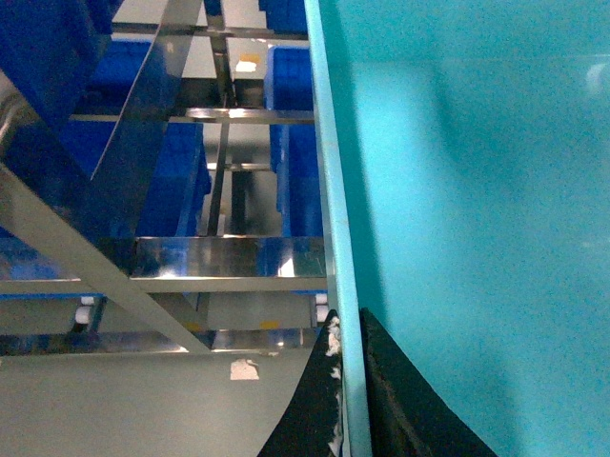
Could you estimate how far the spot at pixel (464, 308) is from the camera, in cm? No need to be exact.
17cm
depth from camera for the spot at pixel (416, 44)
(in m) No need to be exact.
0.21m
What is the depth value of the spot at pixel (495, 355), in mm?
168mm
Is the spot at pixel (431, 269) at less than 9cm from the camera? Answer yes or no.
No
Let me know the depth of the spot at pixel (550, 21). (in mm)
207mm
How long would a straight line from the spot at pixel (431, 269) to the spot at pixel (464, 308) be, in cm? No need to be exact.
2cm
